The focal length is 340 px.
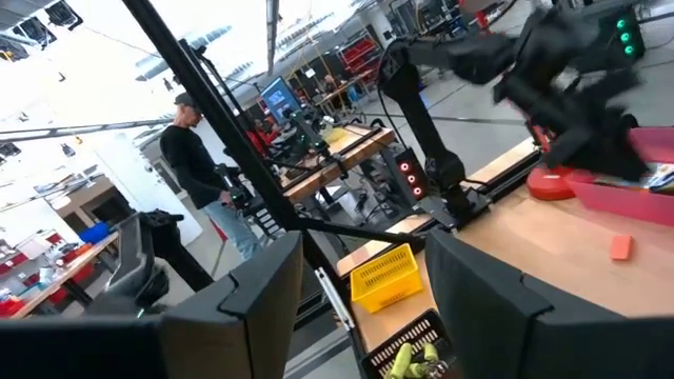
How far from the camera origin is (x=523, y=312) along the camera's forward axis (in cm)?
6.0

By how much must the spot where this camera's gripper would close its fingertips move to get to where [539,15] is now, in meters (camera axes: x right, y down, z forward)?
(0.232, -0.222, 0.292)

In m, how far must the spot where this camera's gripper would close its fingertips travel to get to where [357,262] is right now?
0.855

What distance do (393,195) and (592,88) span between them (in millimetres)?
2432

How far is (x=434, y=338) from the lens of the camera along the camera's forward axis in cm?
56.9

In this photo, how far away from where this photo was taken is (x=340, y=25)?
526.6 centimetres

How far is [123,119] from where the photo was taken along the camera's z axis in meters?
4.820

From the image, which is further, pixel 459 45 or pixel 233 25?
pixel 233 25

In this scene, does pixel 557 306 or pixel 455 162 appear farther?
pixel 455 162

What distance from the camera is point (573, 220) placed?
64.4 centimetres

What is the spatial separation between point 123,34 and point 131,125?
1442 millimetres

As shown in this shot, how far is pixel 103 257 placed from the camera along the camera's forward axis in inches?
181.77

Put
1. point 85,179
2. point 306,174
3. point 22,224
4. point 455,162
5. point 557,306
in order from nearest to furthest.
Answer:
point 557,306, point 455,162, point 306,174, point 22,224, point 85,179

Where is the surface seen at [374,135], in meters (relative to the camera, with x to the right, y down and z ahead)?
(0.246, -0.327, 2.156)

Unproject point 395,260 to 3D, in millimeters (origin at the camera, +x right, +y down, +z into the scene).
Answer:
(139, 170, 791)

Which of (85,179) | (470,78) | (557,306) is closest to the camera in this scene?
(557,306)

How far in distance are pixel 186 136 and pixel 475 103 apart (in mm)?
3609

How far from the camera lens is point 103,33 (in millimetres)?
3696

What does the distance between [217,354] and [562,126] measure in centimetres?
50.1

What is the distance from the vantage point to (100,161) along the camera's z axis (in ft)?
16.048

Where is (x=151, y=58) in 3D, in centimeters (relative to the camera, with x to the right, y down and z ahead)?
(-256.7, -179.3, 472.3)

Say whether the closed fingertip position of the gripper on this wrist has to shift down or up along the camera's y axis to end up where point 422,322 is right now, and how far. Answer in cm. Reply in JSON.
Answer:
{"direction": "down", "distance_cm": 21.0}

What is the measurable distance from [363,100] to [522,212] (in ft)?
16.734

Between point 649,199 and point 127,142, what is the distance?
5.809m

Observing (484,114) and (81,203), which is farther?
(81,203)

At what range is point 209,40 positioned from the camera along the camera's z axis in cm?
477.0

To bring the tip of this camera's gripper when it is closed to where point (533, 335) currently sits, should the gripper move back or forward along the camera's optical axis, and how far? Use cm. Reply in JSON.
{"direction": "back", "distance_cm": 5.1}
